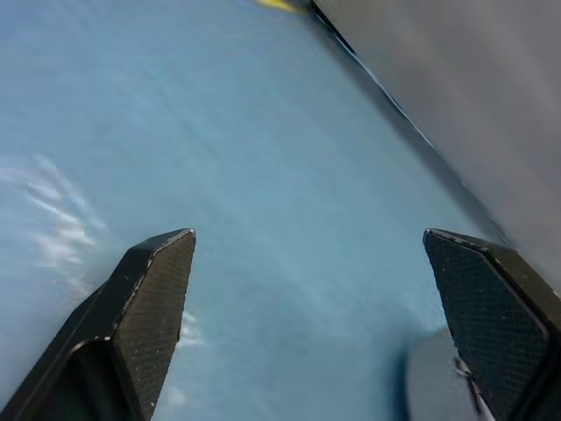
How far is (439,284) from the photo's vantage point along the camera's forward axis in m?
0.098

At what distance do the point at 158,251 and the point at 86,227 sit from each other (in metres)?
0.064

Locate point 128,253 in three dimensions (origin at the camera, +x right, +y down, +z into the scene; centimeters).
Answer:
(-3.4, 0.9, 7.7)

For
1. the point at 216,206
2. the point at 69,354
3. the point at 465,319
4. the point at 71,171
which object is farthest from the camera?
the point at 216,206

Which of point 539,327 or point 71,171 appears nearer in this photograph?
point 539,327

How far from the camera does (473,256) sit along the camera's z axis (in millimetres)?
78

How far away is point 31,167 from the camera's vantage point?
0.401 feet

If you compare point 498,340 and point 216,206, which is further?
point 216,206

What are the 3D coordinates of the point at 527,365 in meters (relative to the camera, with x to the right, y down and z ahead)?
(0.044, 0.027, 0.060)

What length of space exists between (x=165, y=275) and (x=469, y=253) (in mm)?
70

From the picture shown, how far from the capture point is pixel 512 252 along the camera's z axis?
0.075 meters

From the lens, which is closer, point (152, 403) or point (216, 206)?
point (152, 403)

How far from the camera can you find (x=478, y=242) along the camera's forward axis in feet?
0.267

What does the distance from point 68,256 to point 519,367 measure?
127 mm

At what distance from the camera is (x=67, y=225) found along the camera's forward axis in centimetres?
12.1

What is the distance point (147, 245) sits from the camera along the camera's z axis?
80 millimetres

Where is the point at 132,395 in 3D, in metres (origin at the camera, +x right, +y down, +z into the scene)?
(-0.028, 0.035, 0.065)

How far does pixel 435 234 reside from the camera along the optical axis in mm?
100

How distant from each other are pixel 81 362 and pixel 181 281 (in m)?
0.038

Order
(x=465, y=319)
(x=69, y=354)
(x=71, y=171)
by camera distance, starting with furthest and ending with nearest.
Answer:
(x=71, y=171)
(x=465, y=319)
(x=69, y=354)

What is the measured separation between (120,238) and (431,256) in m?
0.108

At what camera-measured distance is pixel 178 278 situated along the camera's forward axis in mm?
89

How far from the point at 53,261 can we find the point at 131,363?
6.9 centimetres
